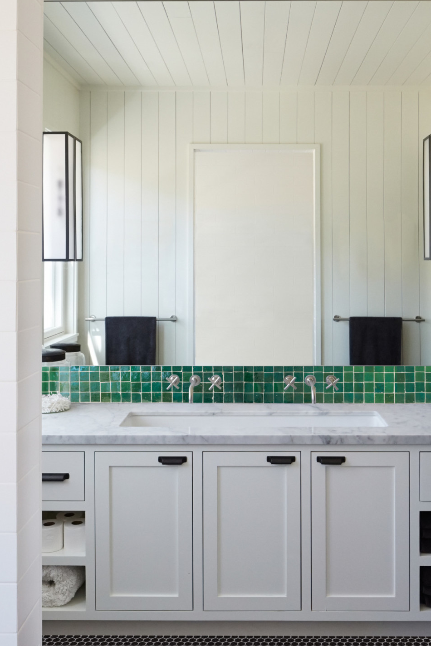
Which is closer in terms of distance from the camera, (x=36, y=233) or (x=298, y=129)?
(x=36, y=233)

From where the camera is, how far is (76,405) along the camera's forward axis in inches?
110

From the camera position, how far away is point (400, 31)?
2.42 meters

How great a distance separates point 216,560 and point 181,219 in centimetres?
135

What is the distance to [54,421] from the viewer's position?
2574 mm

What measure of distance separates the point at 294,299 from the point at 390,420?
0.62 meters

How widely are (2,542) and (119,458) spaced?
1.18m

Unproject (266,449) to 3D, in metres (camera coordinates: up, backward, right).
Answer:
(-0.47, -2.34, 0.19)

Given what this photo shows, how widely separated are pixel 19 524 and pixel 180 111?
1.85 metres

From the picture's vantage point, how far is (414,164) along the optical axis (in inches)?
99.2

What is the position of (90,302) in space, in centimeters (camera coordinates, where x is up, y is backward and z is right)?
(9, -264, -52)

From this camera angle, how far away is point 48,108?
2447 millimetres

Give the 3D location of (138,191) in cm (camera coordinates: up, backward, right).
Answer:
(55, -260, -32)

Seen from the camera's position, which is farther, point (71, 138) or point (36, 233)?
point (71, 138)

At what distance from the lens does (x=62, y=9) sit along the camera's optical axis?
8.12ft

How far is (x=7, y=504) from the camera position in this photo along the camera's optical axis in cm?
121

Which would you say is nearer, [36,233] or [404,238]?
[36,233]

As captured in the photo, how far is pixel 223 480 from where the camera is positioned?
2362mm

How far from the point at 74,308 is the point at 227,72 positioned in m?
1.16

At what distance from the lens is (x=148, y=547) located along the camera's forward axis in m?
2.40

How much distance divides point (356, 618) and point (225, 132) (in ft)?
6.49
